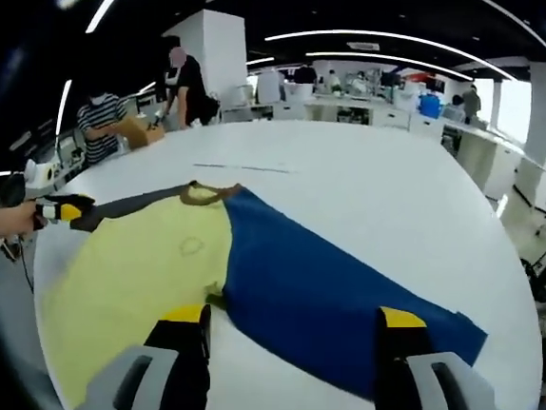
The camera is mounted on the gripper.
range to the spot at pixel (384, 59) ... 425 cm.
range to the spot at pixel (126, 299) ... 17 cm.
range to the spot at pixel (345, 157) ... 46 cm.
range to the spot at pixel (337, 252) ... 21 cm.
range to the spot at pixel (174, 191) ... 39 cm.
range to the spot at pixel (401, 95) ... 161 cm.
